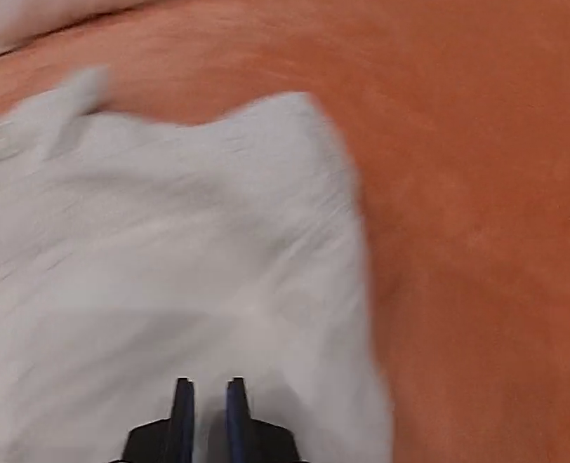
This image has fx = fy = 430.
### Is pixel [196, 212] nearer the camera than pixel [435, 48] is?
yes

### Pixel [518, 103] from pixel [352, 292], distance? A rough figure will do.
~23 cm

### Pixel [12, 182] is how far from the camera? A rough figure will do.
~22 cm

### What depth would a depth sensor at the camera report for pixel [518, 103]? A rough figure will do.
~29 cm

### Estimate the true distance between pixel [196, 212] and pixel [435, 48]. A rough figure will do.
~29 cm

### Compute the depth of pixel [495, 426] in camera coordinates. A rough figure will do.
~14 cm

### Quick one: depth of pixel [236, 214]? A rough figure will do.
~19 cm

